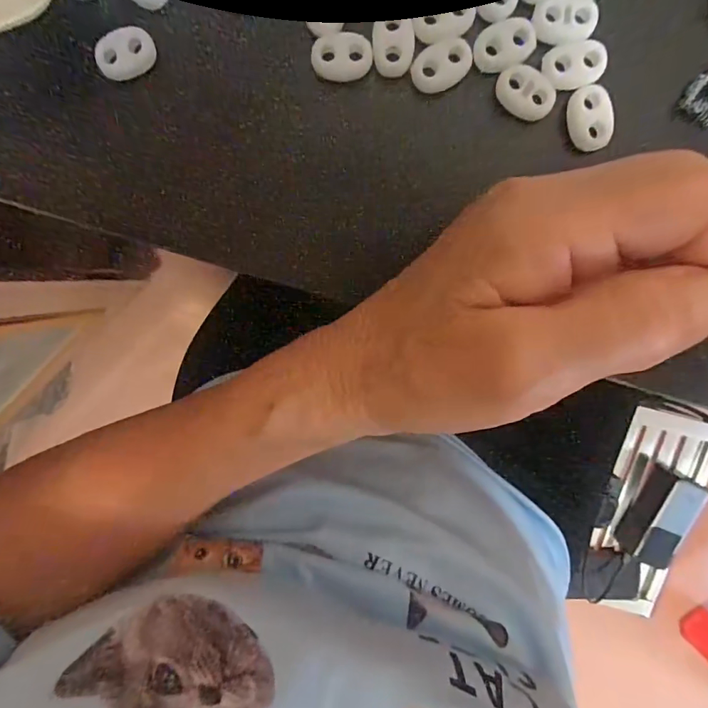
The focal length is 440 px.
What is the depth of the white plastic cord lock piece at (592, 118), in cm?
16.4
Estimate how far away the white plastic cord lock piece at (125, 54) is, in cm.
16.3
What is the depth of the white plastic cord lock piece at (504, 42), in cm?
16.1
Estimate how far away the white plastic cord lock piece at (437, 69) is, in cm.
16.0
